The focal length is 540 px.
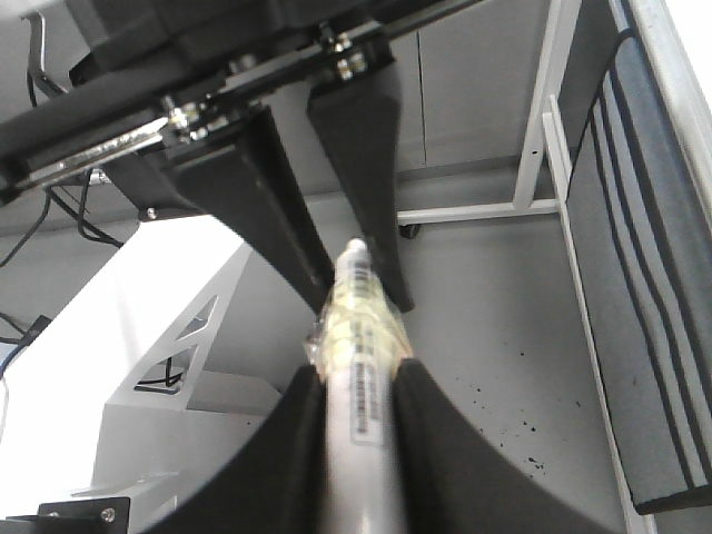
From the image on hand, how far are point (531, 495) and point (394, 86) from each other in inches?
3.44

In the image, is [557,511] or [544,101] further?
[544,101]

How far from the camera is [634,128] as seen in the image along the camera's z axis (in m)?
0.489

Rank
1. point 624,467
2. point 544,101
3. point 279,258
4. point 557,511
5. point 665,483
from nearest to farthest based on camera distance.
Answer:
1. point 557,511
2. point 279,258
3. point 665,483
4. point 624,467
5. point 544,101

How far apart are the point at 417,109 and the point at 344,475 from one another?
3.406ft

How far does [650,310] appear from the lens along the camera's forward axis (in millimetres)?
479

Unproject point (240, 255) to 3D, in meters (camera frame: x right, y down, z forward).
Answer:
(-0.104, 0.000, 0.472)

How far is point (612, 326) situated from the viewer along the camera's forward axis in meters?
0.584

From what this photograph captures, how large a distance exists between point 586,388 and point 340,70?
1072mm

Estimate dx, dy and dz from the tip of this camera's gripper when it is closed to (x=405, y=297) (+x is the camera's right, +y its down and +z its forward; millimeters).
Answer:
(12, -20, 41)

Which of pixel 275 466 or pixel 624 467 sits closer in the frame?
pixel 275 466

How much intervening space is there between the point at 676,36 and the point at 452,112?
0.727 meters

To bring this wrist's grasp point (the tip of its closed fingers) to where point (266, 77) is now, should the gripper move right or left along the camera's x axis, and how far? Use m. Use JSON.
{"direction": "left", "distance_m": 0.022}

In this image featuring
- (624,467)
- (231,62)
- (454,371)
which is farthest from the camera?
(454,371)

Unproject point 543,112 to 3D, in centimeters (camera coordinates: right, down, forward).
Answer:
(29.1, -22.7, 87.3)

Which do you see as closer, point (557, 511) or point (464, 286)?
point (557, 511)

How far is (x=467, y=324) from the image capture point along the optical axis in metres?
1.151

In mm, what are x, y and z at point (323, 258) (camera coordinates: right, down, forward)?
(-11, 1, 162)

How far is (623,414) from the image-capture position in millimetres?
575

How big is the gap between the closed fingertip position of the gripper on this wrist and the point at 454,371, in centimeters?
103.3

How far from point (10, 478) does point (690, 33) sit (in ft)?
2.141

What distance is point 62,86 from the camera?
35.7 cm

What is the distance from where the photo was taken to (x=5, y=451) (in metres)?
0.518

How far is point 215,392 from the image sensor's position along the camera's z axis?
0.827 metres

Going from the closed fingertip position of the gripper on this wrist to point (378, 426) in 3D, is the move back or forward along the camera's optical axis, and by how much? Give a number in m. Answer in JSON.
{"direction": "back", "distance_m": 0.024}

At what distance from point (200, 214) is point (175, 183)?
37.4 cm

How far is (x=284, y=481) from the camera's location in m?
0.073
